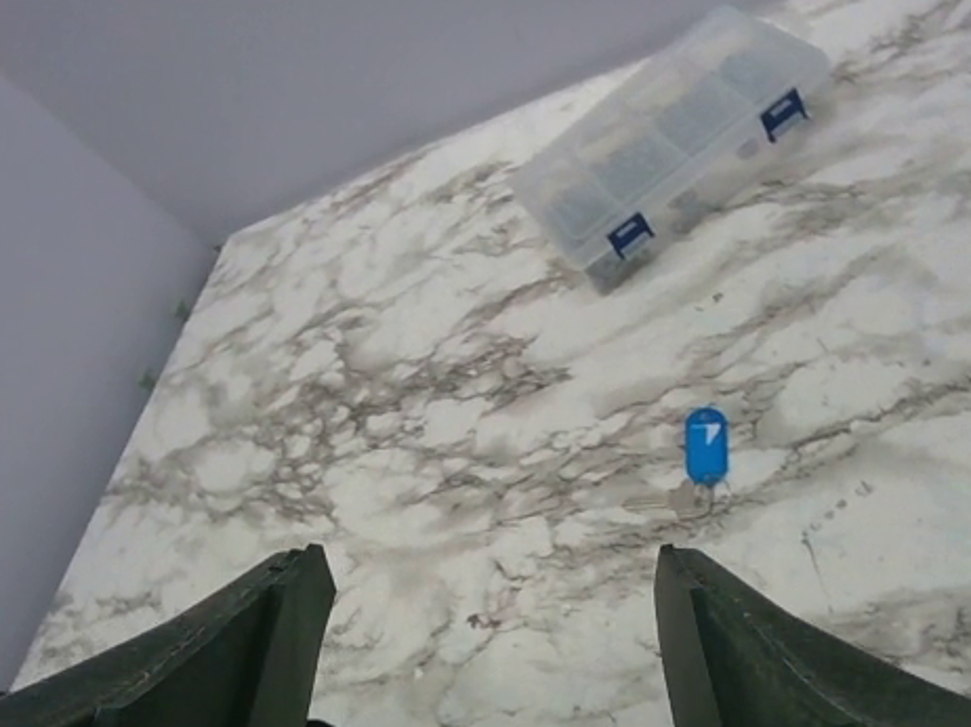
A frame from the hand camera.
What distance along the pointing axis separates the jaws from the blue key at (x=705, y=429)? Roughly is fine. Answer: 9 inches
Horizontal alignment with the blue key at (x=705, y=429) requires moving which way, left or right? Answer: Right
